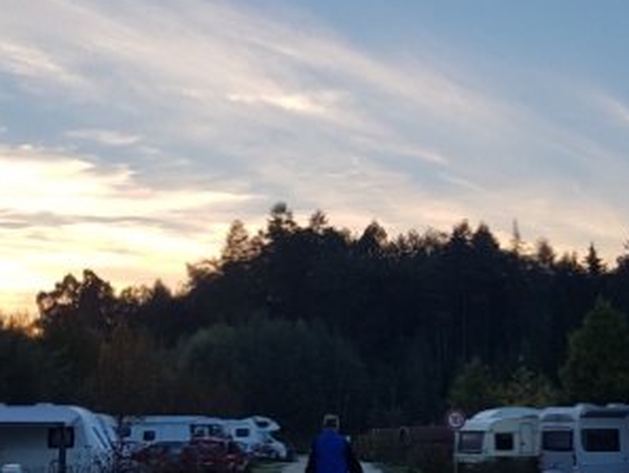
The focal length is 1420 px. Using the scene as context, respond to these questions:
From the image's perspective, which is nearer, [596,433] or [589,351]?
[596,433]

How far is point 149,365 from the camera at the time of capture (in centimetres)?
5911

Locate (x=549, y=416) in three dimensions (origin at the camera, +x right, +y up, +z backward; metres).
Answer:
(6.04, -4.63, -36.34)

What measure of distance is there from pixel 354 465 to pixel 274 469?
4453cm

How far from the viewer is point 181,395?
6947cm

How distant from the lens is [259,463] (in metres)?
66.7

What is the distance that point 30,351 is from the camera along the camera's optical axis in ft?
189

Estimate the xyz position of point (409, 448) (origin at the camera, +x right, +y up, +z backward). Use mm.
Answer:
(4051, -8990, -60273)

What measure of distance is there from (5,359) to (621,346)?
2401 cm

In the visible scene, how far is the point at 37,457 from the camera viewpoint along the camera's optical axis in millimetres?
33296

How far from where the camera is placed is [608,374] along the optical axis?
5612 centimetres

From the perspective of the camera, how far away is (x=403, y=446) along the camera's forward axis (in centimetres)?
6640

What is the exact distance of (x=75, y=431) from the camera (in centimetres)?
3361

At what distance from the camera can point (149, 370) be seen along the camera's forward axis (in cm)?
5823

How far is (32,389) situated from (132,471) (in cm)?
2392

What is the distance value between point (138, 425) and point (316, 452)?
34.7 metres

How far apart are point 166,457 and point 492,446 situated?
1124 cm

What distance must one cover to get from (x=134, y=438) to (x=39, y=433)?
18.0 metres

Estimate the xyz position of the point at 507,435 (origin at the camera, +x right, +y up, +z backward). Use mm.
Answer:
(5697, -5885, -41864)
